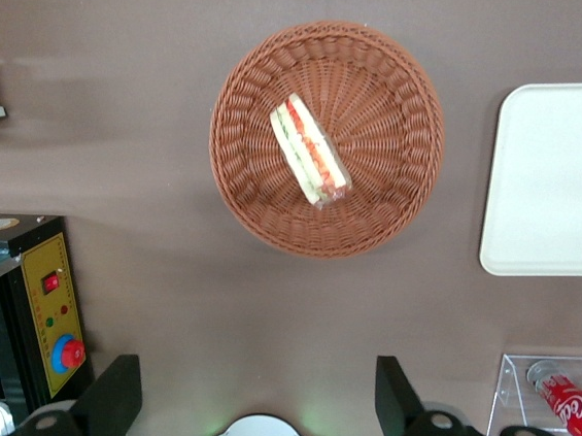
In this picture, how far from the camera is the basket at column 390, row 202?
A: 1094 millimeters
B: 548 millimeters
B: 548 millimeters

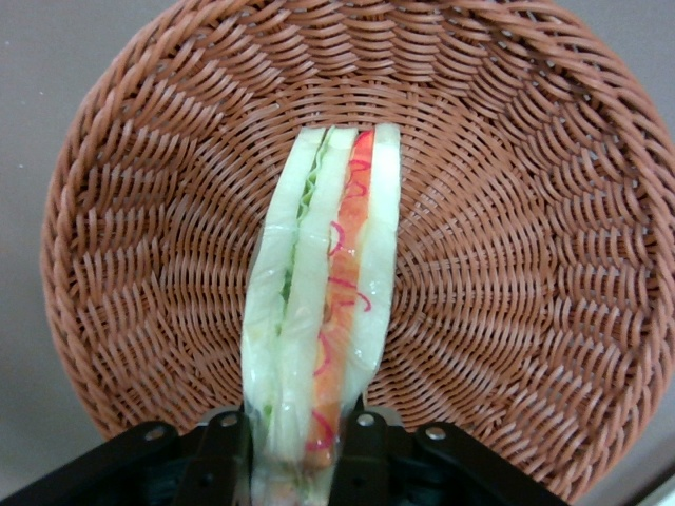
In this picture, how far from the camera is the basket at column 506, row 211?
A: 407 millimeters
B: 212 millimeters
B: 212 millimeters

